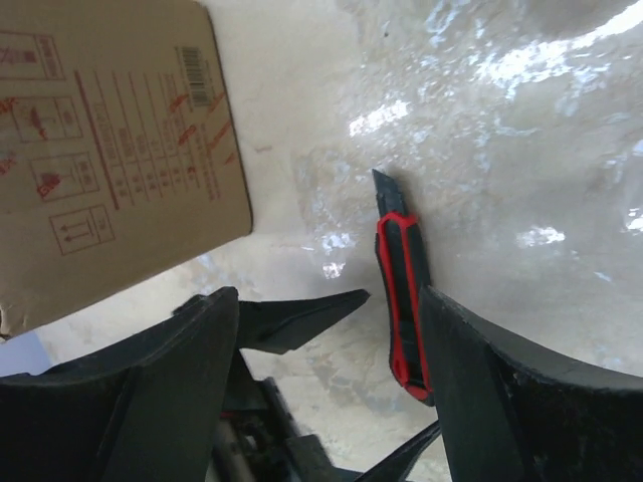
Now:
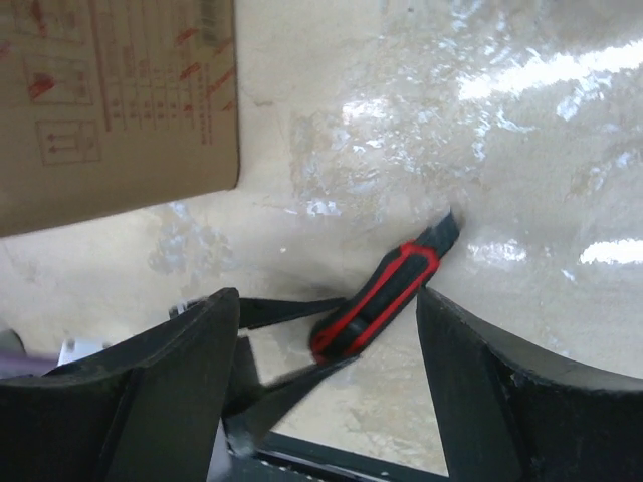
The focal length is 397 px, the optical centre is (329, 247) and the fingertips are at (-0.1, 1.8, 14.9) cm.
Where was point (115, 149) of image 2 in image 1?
[126, 224]
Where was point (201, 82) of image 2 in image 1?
[199, 142]
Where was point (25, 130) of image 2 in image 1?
[40, 227]
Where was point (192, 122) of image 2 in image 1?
[197, 181]
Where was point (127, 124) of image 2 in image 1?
[134, 198]
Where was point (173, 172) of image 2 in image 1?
[186, 232]
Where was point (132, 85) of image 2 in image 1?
[133, 162]
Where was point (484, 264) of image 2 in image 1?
[510, 277]
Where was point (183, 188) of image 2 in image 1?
[199, 244]
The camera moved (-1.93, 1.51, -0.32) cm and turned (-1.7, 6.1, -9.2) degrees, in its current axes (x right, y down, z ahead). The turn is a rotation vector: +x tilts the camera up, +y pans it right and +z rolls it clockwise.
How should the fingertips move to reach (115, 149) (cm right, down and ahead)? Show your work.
In image 1: (126, 224)
Lens distortion: small
Without the rotation = (126, 224) rotated by (1.7, -6.1, 9.2) degrees = (77, 172)
Shift in x = 77 − 115 = -38 px
Pixels from centre = 77 − 329 = -252 px
Depth = (focal length × move right − pixels from centre × move ahead) / shift = (397 × (-1.93) − (-252) × (-0.32)) / (-38) = (-766.21 − 80.64) / (-38) = -846.85 / (-38) = 22.3 cm
Right of the camera ≈ -12.2 cm
Down from the camera ≈ -5.6 cm
From the fingertips = (right, down, depth) − fingertips = (-12.2, -5.6, 22.3) − (-0.1, 1.8, 14.9) = (-12.1, -7.4, 7.4) cm
If I closed now, would that point be between the fingertips? no
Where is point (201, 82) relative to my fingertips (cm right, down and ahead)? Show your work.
In image 1: (199, 142)
Lens distortion: small
Without the rotation = (199, 142) rotated by (1.7, -6.1, 9.2) degrees = (170, 101)
Shift in x = 170 − 201 = -31 px
Pixels from centre = 170 − 329 = -159 px
Depth = (focal length × move right − pixels from centre × move ahead) / shift = (397 × (-1.93) − (-159) × (-0.32)) / (-31) = (-766.21 − 50.88) / (-31) = -817.09 / (-31) = 26.4 cm
Right of the camera ≈ -8.6 cm
Down from the camera ≈ -11.1 cm
From the fingertips = (right, down, depth) − fingertips = (-8.6, -11.1, 26.4) − (-0.1, 1.8, 14.9) = (-8.5, -12.9, 11.5) cm
If I closed now, would that point be between the fingertips? no
